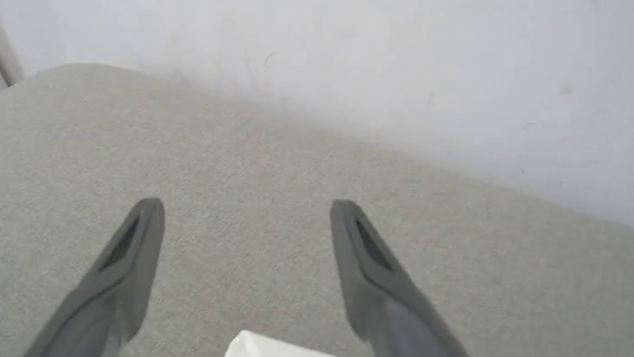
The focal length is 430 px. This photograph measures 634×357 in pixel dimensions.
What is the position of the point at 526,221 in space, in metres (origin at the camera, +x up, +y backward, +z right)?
(-0.034, -0.378, 0.166)

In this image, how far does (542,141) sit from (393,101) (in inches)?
6.54

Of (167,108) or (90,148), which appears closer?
(90,148)

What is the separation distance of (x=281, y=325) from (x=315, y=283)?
0.131 ft

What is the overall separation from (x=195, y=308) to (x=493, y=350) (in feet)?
0.617

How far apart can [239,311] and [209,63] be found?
0.485 metres

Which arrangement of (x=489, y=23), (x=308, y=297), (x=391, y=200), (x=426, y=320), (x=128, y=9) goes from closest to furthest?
1. (x=426, y=320)
2. (x=308, y=297)
3. (x=391, y=200)
4. (x=489, y=23)
5. (x=128, y=9)

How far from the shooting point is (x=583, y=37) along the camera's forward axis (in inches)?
16.61

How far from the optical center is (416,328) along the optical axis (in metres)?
0.076

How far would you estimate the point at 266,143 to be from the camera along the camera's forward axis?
1.415 feet

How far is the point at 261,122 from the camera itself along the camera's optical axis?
459 mm

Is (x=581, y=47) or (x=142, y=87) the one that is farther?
(x=142, y=87)

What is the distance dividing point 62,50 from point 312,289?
2.781 feet

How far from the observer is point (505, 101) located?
1.620 ft

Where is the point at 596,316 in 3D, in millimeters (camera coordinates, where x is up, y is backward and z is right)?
(-90, -314, 181)

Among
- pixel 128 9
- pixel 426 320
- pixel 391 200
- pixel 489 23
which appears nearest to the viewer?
pixel 426 320

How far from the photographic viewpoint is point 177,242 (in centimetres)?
32.2

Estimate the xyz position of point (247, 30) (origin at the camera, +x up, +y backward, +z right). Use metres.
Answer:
(0.209, -0.591, -0.098)

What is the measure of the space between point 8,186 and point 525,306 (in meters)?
0.427

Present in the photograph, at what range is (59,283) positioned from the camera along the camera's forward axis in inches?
11.25

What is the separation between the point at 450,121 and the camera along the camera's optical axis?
1.768 ft

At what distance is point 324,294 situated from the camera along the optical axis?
11.85 inches

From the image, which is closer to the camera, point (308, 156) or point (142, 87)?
point (308, 156)
